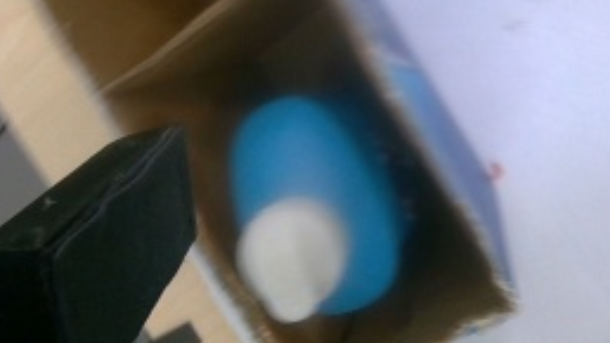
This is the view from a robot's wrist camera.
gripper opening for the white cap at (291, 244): 32mm.
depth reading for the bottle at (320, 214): 160mm.
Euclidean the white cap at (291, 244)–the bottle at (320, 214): 15mm.
